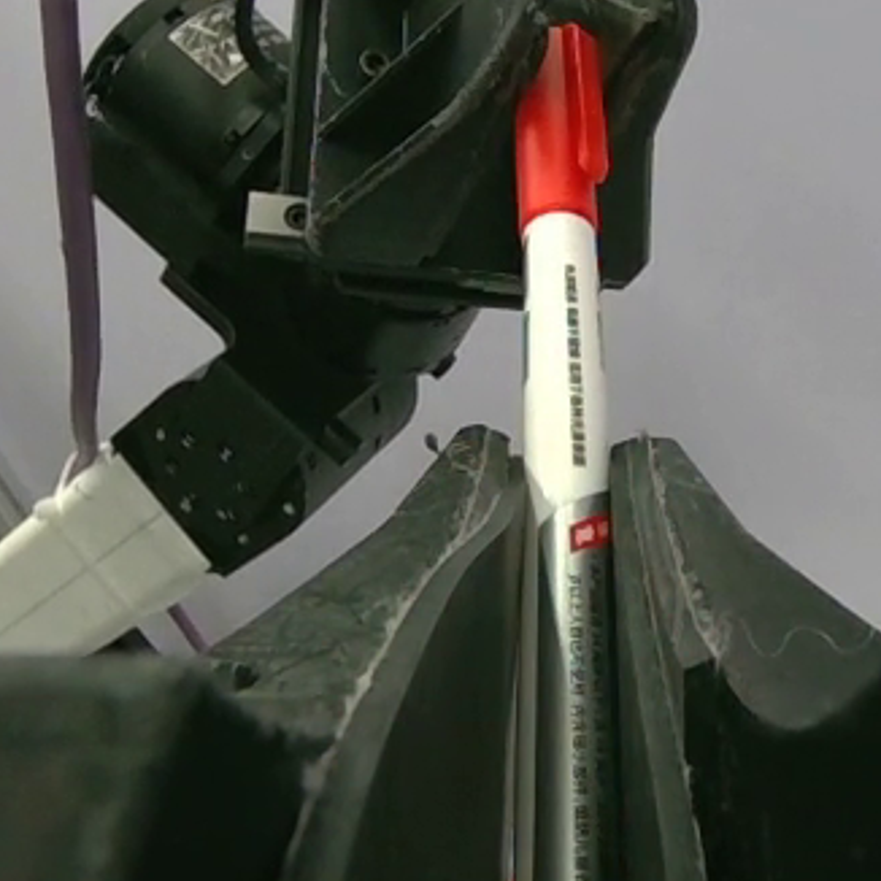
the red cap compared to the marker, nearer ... marker
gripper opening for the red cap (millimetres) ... 13
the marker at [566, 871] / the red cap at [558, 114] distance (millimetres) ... 106
